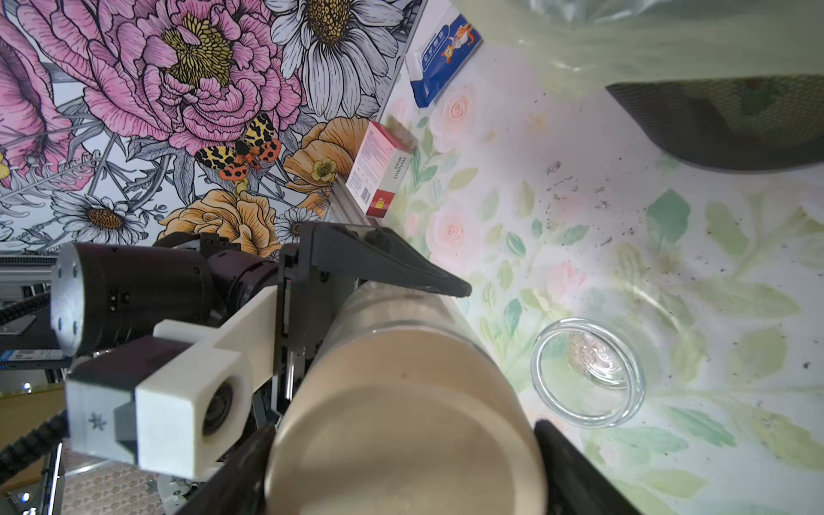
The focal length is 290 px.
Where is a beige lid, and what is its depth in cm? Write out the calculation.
Location: (404, 433)
Endpoints: (283, 421), (527, 421)
Span in pixels = 527 - 283 = 244 px
True span ≈ 6.4 cm
Depth = focal length · true span / span in pixels = 290 · 6.4 / 244 = 7.6 cm
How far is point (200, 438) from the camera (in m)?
0.10
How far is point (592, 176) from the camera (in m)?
0.31
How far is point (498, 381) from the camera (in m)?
0.08
